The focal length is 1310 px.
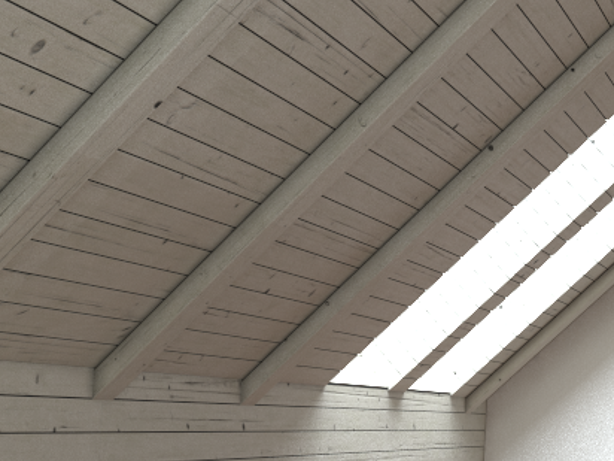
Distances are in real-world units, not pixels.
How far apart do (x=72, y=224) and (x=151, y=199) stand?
14 cm

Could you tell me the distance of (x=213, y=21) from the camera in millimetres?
1756

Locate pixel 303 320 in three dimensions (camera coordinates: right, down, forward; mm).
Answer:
(-8, 198, 2931)

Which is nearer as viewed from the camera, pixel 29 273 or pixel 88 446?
pixel 29 273

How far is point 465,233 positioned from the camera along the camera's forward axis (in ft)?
10.5

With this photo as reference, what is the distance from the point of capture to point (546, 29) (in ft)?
8.38

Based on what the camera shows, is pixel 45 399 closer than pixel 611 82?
Yes

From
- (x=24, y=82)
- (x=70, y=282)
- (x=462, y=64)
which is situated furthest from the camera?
(x=462, y=64)

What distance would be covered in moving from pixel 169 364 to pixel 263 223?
454mm

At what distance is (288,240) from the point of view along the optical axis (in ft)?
8.36

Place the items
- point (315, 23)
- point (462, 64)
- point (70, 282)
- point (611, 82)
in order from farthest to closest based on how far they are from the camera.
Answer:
point (611, 82) > point (462, 64) > point (70, 282) > point (315, 23)

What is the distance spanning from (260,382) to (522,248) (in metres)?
1.12

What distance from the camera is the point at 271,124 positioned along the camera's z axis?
2.15 meters

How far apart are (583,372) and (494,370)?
0.41 m

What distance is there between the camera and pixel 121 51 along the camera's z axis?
176 cm

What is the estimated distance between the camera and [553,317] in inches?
178

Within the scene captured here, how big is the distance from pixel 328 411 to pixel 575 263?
4.19 ft

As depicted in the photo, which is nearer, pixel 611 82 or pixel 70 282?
pixel 70 282

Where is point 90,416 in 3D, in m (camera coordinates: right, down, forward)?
(-0.39, 0.34, 2.41)

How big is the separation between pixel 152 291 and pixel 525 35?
2.76 ft

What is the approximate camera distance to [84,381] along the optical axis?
240 cm

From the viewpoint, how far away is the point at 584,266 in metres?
4.32

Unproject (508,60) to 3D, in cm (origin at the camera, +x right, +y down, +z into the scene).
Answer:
(39, -32, 256)
